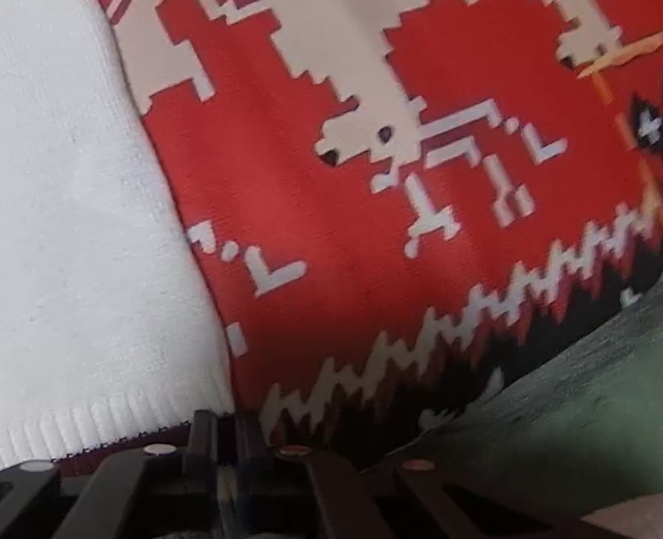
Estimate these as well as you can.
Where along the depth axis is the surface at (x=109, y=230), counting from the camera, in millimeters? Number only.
185
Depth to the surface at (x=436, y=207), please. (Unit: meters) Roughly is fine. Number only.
0.20
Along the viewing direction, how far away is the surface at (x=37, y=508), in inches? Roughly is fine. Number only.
3
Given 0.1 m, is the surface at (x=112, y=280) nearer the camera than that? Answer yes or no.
no
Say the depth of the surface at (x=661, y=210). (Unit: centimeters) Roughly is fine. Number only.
21
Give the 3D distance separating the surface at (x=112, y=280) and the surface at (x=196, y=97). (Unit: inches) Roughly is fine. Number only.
3
